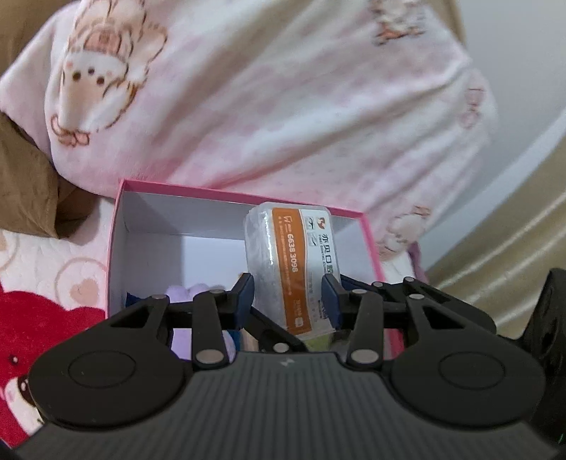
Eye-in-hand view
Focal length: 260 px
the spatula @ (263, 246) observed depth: Spatula not visible
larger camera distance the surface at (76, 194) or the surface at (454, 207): The surface at (454, 207)
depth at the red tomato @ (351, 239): No red tomato in this image
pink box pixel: (243, 199)
